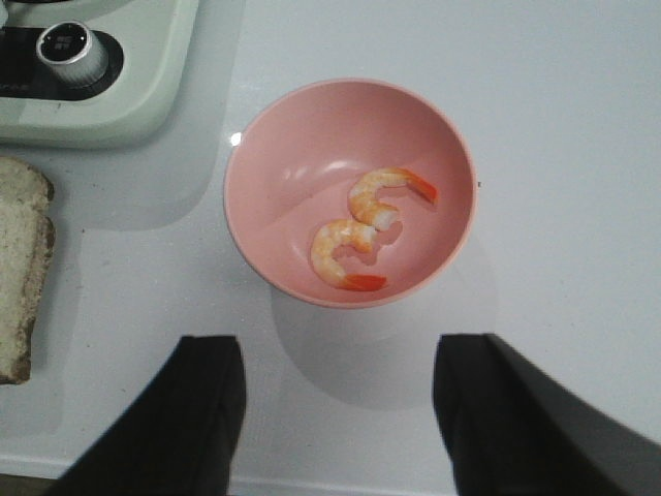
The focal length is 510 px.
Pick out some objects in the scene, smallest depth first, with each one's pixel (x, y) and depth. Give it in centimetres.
bread slice: [27, 236], 30.3 cm
cooked shrimp: [336, 234], 31.4 cm
cooked shrimp: [364, 205], 32.0 cm
pink bowl: [291, 172], 32.1 cm

